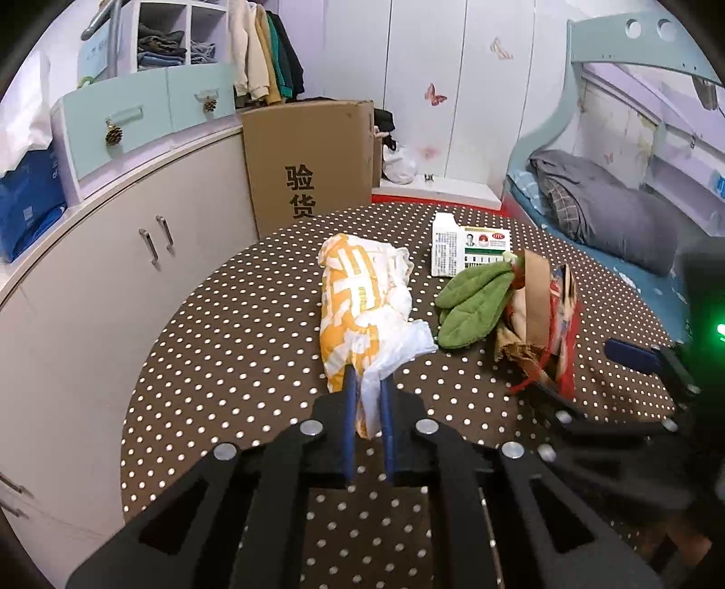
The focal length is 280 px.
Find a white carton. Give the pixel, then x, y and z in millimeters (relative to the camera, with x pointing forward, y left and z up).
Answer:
(447, 247), at (241, -75, 50)

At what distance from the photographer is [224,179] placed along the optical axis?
81.4cm

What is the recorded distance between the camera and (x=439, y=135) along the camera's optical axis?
133.0 centimetres

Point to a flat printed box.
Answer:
[485,247]

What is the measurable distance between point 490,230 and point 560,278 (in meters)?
0.086

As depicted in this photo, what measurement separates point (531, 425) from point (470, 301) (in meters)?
0.096

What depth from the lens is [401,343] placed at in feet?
0.374

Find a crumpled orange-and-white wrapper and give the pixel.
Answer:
(363, 299)

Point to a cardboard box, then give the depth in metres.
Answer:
(313,158), 0.872 metres

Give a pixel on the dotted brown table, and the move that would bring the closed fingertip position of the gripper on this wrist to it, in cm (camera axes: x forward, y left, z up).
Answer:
(218, 345), offset (5.8, 11.0, 0.3)

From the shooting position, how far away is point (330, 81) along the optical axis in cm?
117.4

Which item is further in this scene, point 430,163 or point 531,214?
point 430,163

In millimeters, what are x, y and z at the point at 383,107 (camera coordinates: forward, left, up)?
(1266, -107, 1082)

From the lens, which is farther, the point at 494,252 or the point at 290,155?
the point at 290,155

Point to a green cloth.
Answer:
(471,299)

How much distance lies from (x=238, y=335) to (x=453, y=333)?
0.158 metres

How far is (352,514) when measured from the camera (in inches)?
4.36

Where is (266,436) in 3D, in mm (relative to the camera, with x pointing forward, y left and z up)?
(140, 56, -77)

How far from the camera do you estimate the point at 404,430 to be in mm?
75

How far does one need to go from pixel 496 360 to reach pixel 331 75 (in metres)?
1.642

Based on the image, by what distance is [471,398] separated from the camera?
0.161m

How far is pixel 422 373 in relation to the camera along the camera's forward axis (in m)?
0.176

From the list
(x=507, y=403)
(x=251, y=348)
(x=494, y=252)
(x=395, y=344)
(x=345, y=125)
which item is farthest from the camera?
(x=345, y=125)
